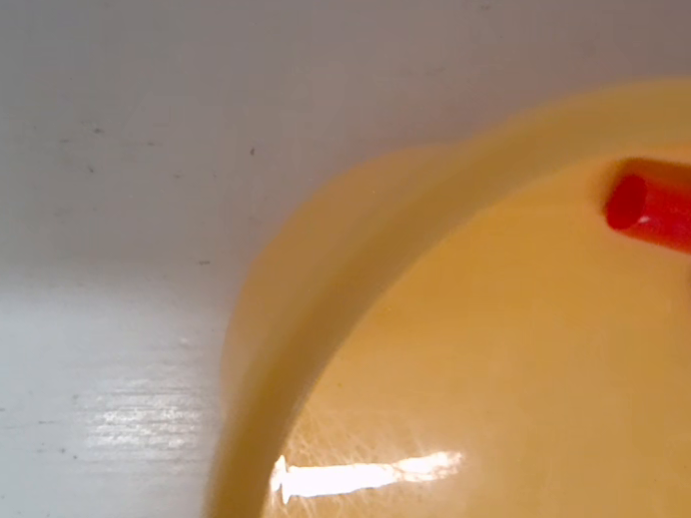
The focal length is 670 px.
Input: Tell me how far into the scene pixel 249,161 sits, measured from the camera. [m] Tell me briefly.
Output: From where the picture was taken, pixel 249,161 is about 0.132 m away.
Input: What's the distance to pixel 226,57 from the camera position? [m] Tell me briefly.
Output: The distance from the camera to pixel 226,57 is 0.126 m.
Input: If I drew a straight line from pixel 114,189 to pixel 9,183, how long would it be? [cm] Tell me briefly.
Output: A string stretched from pixel 114,189 to pixel 9,183 would measure 2.0 cm.
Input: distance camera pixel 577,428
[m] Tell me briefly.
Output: Measured from the camera, pixel 577,428 is 0.161 m away.
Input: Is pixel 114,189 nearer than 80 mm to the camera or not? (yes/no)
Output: no
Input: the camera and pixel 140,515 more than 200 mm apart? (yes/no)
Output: no
